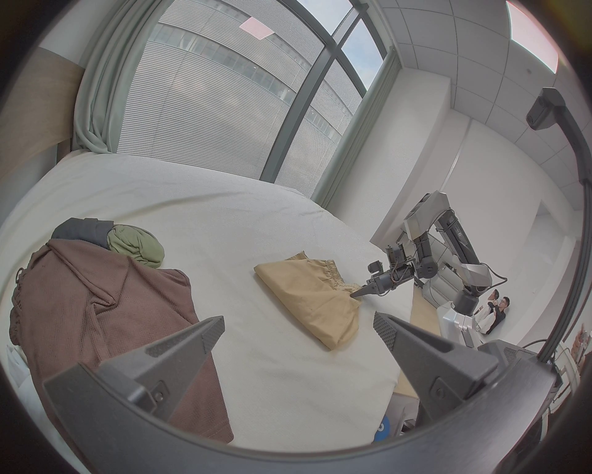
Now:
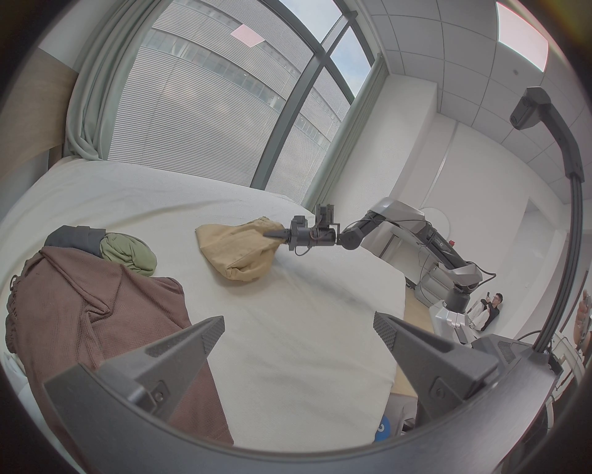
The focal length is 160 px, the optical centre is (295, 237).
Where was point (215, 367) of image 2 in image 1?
[219, 361]
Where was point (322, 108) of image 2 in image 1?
[333, 101]
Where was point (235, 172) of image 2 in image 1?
[246, 166]
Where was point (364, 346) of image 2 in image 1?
[368, 344]
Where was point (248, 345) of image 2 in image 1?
[253, 339]
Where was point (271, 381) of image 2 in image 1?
[274, 376]
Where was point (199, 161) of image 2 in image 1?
[208, 153]
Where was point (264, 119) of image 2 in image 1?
[274, 112]
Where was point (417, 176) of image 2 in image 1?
[429, 173]
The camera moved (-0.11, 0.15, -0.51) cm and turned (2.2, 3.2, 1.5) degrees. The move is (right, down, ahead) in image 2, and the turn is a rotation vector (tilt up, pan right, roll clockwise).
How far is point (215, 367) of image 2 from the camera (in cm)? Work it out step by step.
Match in image 1: (219, 361)
Lens distortion: too large to triangulate
Estimated depth ≈ 17.6 cm
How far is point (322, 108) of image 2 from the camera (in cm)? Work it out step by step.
Match in image 1: (333, 101)
Lens distortion: too large to triangulate
Estimated depth ≈ 150.8 cm
